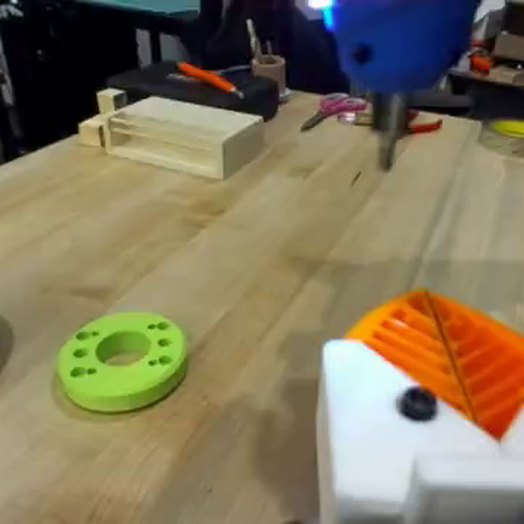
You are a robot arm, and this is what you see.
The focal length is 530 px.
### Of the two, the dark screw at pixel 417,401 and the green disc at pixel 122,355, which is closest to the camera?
The dark screw.

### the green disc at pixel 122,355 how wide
8.6 centimeters.

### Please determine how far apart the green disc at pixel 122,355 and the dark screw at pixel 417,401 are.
32.4 centimeters.

